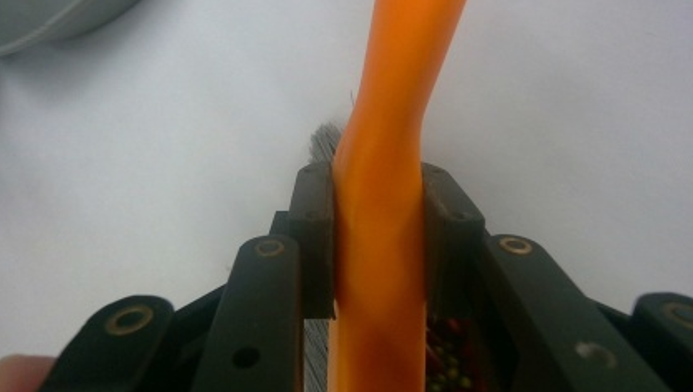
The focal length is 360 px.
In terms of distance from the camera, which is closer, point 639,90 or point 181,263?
point 639,90

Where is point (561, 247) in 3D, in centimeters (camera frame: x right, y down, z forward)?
(7.3, 1.7, 12.3)

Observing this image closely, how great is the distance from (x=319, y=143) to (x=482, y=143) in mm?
63

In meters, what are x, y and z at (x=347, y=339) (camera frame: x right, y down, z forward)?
(0.000, 0.033, 0.083)

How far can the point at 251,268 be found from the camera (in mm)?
67

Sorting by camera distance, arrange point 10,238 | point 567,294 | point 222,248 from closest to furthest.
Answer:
point 567,294 → point 222,248 → point 10,238

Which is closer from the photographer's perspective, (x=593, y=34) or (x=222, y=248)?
(x=593, y=34)

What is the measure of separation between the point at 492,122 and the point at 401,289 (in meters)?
0.08

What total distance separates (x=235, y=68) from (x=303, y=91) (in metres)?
0.04

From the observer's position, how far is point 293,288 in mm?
61

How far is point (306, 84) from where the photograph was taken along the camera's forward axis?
153mm

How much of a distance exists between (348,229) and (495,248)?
3.2 cm

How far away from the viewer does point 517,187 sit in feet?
0.42

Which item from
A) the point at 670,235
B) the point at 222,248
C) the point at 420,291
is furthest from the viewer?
the point at 222,248

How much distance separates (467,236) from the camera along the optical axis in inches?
2.97

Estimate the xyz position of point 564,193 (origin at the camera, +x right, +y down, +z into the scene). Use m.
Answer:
(0.074, -0.001, 0.123)

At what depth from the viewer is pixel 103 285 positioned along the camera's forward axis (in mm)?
190

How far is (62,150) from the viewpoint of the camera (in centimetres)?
20.0

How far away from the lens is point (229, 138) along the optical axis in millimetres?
165

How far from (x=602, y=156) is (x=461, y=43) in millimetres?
62

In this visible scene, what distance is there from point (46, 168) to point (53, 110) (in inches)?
1.33

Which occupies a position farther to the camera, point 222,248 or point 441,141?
point 222,248

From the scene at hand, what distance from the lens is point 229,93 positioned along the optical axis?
0.542ft
